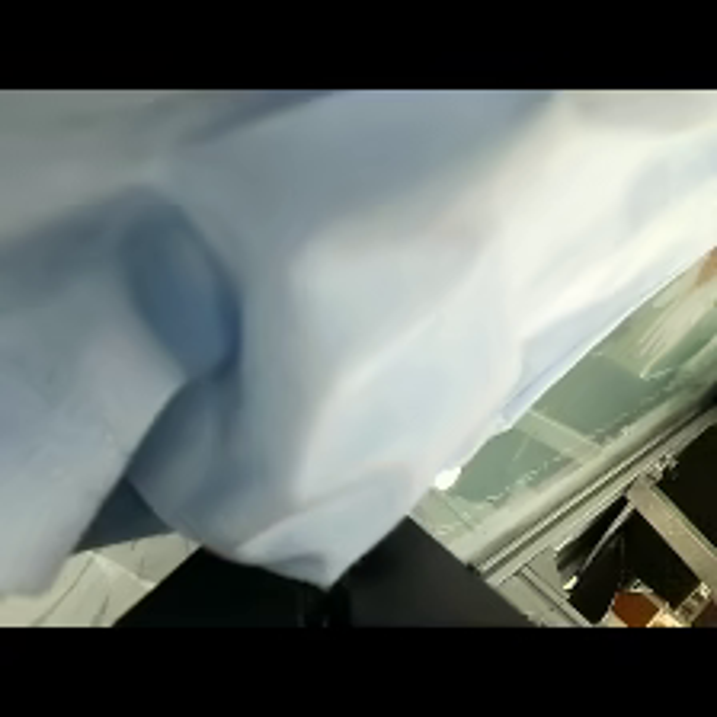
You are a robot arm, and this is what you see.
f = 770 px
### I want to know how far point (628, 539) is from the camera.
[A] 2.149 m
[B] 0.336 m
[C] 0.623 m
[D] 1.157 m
[C]

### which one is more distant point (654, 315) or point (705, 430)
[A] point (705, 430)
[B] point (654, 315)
[A]

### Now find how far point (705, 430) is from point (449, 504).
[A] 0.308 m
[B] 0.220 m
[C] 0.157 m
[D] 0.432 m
[D]

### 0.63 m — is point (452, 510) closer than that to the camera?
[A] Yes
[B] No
[A]

